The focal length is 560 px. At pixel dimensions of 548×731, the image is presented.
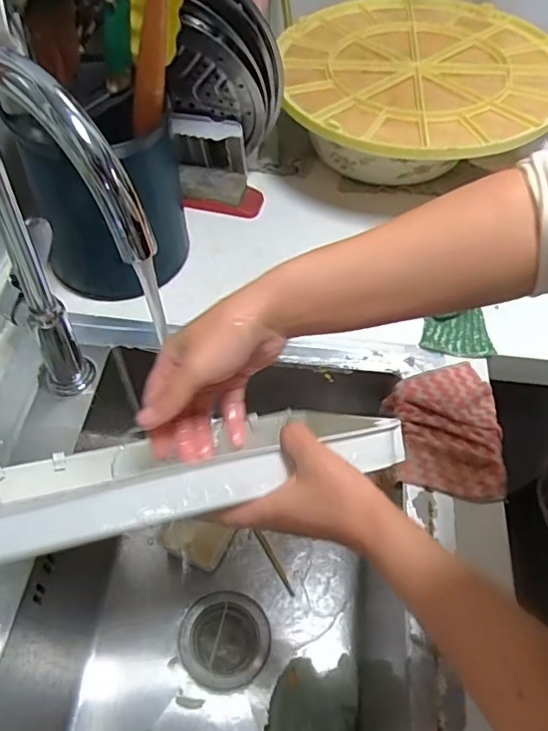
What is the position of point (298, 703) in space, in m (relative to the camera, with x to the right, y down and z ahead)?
(0.027, 0.379, 0.612)

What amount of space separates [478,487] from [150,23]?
53.6 cm

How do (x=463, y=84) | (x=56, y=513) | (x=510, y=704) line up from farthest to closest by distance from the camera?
(x=463, y=84)
(x=56, y=513)
(x=510, y=704)

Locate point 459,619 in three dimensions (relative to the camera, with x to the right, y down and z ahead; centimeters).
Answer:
(10.5, 14.4, 31.3)

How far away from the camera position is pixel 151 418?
0.375 m

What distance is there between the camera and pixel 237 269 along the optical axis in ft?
2.497

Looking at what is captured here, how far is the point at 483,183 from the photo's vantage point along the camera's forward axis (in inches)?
14.40

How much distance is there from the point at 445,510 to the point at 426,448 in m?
0.067

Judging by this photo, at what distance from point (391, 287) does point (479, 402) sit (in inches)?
12.17

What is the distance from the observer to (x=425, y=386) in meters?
0.638

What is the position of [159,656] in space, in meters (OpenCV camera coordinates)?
(-0.138, 0.352, 0.657)

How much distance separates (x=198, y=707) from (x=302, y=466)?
0.425 metres

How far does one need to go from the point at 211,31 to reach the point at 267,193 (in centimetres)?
22.2

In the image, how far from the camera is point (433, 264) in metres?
0.369

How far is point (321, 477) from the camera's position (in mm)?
384

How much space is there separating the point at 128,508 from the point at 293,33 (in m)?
0.756

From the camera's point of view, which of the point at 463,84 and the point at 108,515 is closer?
the point at 108,515

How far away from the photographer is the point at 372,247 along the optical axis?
36.9 cm

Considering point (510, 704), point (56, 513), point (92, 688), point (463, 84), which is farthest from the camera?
point (463, 84)

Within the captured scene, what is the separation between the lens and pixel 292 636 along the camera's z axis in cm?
67.9

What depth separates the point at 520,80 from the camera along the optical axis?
2.519 feet

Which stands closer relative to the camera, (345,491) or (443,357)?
(345,491)

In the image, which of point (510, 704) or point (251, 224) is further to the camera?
point (251, 224)
